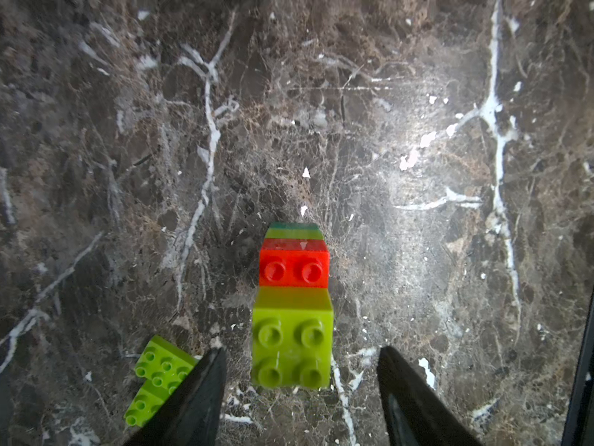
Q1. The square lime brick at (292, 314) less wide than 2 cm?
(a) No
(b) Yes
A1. (a)

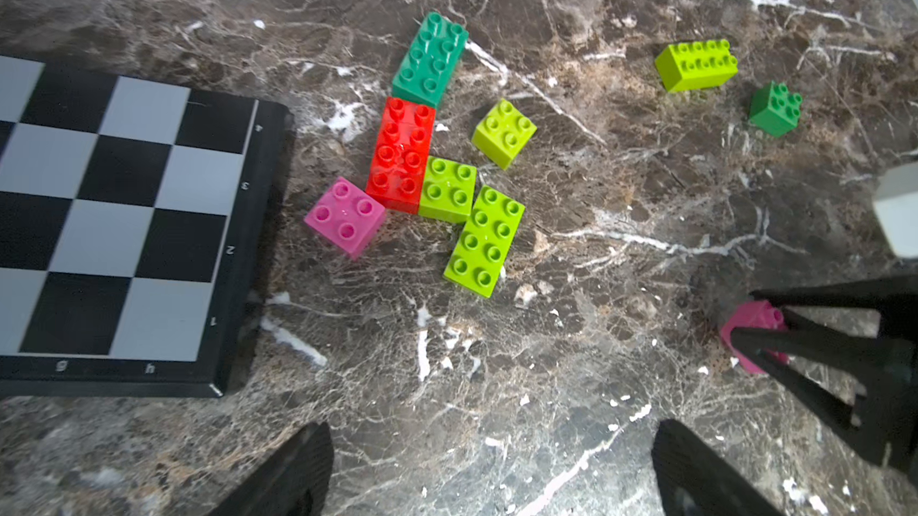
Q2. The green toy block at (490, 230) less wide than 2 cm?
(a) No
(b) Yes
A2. (a)

